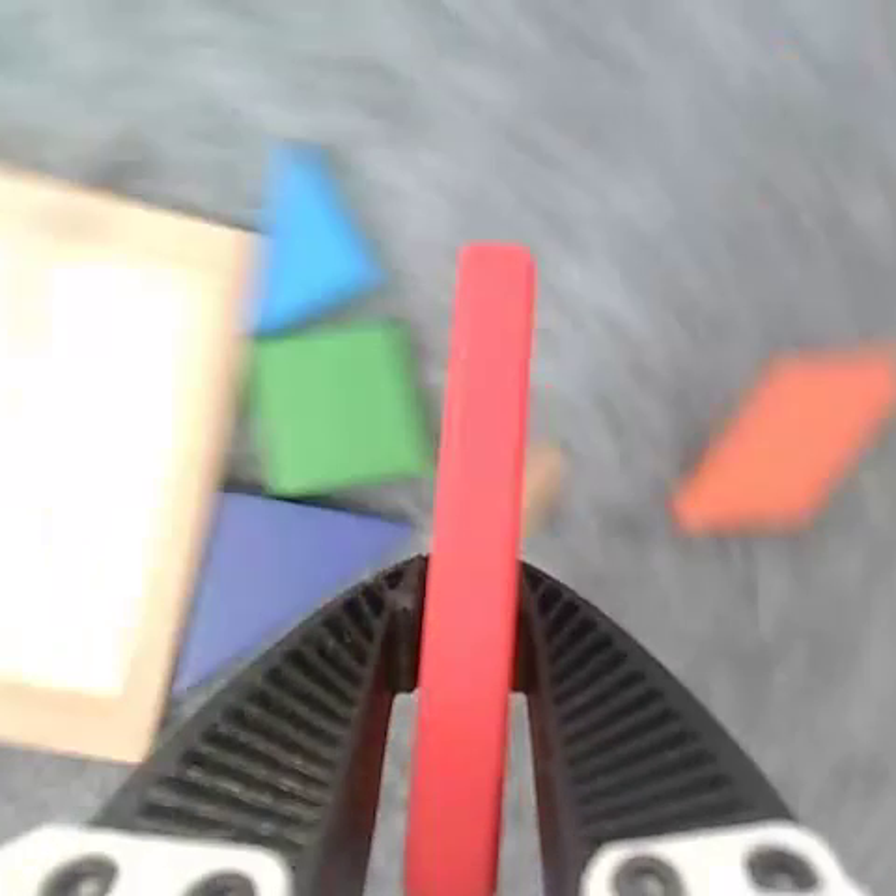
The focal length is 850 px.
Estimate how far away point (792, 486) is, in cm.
22.2
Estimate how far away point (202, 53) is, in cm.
19.5
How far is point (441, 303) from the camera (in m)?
0.208
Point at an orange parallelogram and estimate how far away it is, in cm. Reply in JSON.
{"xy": [792, 435], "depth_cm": 22.1}
